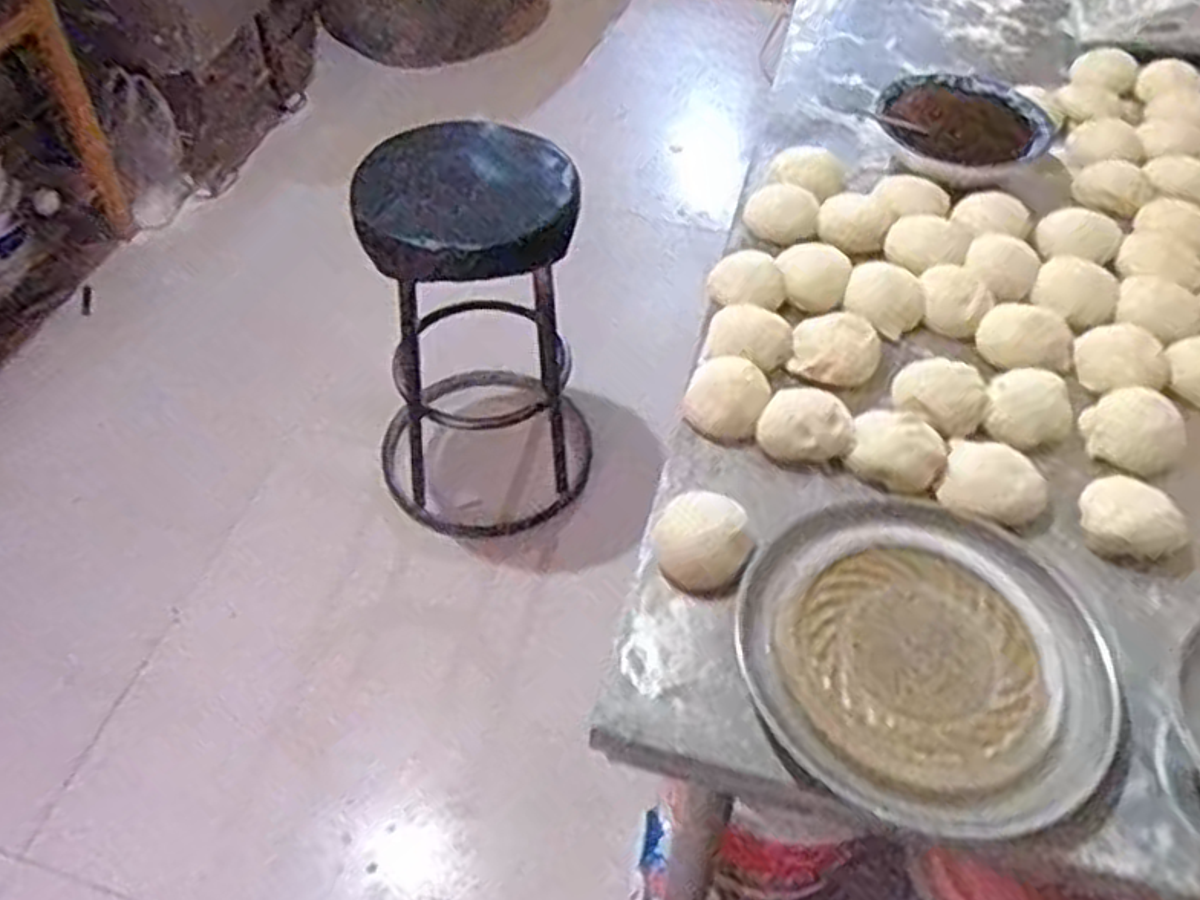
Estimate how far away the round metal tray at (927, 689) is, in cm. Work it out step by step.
Endpoints: (738, 668), (1116, 668)
Actual size ~ 25.4 cm
Apparent size = 1116 - 738 = 378 px
Focal length ~ 1010 px
Distance = focal length * actual size / apparent size = 1010 * 25.4 / 378 = 67.9 cm
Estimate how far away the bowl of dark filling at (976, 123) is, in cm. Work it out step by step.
Endpoints: (877, 101), (1050, 151)
Actual size ~ 19.0 cm
Apparent size = sqrt((1050 - 877)**2 + (151 - 101)**2) = 180 px
Distance = focal length * actual size / apparent size = 1010 * 19.0 / 180 = 106.6 cm
